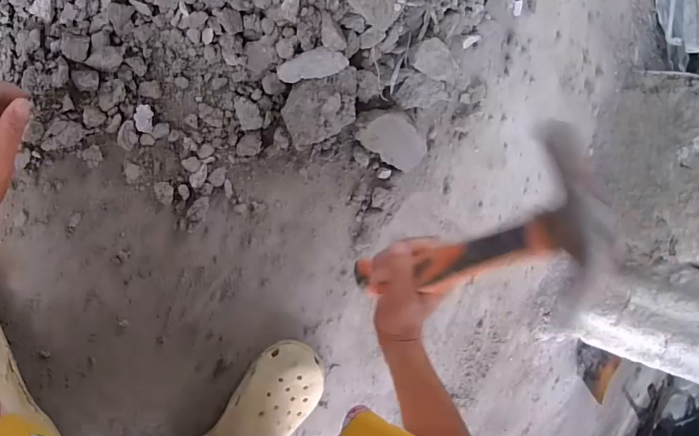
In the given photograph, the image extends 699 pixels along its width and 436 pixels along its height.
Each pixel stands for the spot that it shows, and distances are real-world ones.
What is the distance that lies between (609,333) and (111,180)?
0.939m

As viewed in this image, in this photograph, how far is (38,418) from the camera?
0.332 metres

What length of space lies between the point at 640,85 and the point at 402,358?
985 millimetres

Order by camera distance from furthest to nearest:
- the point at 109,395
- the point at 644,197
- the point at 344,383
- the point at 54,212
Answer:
the point at 644,197 → the point at 344,383 → the point at 109,395 → the point at 54,212

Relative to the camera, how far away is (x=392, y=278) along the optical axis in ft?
1.192

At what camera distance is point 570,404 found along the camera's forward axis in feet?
4.116

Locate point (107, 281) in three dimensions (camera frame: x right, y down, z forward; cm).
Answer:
(-24.4, 6.7, 38.7)

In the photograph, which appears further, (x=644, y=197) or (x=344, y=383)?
(x=644, y=197)

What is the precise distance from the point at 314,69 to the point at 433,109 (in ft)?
0.750

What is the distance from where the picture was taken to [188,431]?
478 millimetres

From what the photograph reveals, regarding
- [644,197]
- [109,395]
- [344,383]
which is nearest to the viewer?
[109,395]

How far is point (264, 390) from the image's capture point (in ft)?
1.551

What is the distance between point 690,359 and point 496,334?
0.429 meters

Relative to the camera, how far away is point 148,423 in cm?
44.3

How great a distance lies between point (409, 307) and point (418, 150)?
0.252 meters

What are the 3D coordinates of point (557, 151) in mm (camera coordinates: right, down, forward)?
(116, -35, 217)

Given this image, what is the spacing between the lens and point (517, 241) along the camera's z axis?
0.818ft

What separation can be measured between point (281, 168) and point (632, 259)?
753 mm

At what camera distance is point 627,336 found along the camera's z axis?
74.4 centimetres

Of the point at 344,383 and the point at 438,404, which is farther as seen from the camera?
the point at 344,383

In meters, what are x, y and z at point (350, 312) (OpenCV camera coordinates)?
(0.002, 0.126, 0.569)

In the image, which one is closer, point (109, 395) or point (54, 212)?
point (54, 212)

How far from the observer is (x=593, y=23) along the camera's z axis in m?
0.809
